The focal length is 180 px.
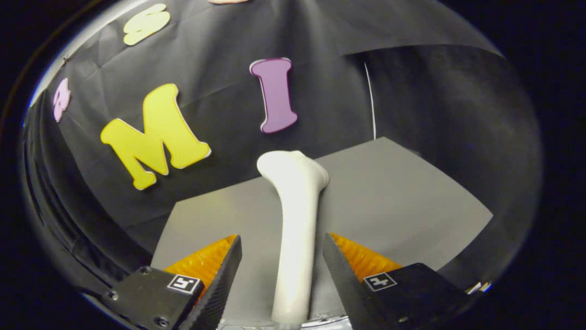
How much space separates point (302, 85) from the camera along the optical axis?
557 millimetres

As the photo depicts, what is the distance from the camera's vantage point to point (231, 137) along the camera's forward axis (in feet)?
1.906

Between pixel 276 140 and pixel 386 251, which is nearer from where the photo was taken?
pixel 386 251

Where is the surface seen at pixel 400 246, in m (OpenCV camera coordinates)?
(0.124, 0.105, 0.151)

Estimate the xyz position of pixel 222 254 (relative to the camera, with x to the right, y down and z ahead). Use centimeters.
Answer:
(-5.0, 7.4, 10.4)

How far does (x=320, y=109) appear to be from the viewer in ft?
1.982

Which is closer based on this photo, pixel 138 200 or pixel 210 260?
pixel 210 260

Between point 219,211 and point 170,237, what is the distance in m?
0.123

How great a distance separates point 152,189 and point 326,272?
689 millimetres

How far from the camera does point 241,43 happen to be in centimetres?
42.3

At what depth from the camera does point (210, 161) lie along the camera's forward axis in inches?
22.96

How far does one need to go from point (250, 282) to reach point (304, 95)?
614 millimetres

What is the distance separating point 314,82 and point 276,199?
19.07 inches

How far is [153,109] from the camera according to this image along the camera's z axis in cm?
40.6

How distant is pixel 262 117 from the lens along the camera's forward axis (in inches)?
23.11

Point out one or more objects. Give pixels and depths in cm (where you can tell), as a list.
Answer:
- white garment steamer [296, 226]
- flat grey sheet [404, 198]: 21.6 cm
- thin white cord [372, 100]

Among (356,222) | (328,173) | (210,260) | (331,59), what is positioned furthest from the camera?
(331,59)

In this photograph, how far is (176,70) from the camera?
0.389m
